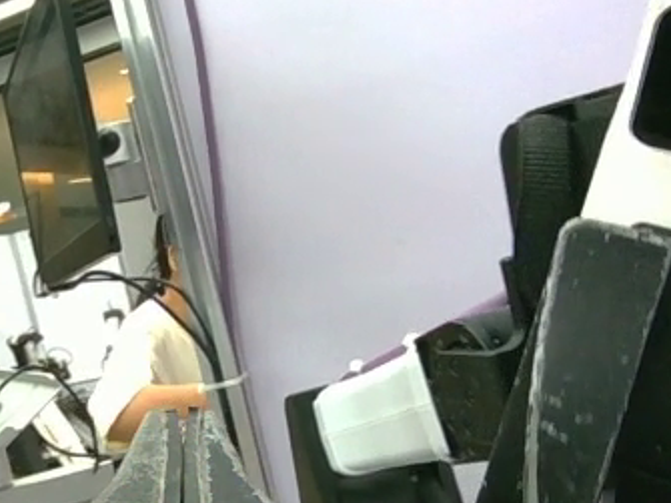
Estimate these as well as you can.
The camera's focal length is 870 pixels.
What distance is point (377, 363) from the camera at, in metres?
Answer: It's roughly 0.463 m from the lens.
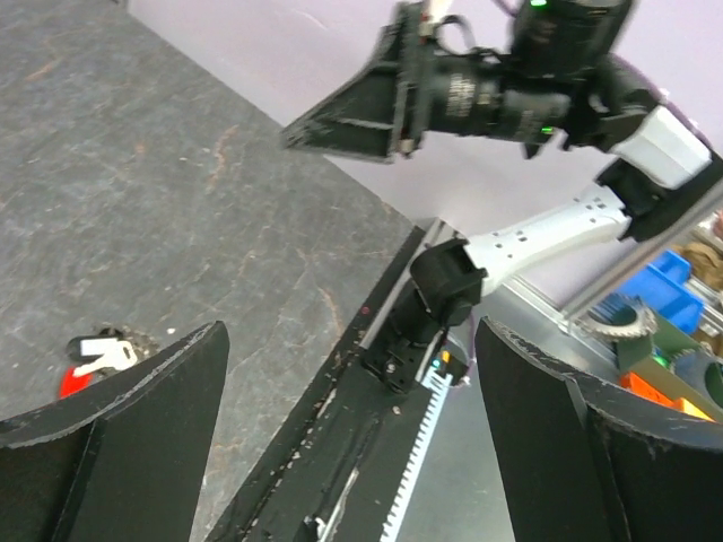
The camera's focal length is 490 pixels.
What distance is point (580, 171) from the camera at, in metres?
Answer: It's roughly 0.764 m from the lens.
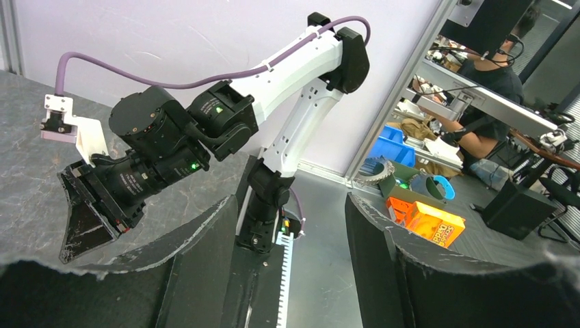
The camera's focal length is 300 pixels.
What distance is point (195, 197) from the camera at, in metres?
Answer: It's roughly 0.658 m from the lens.
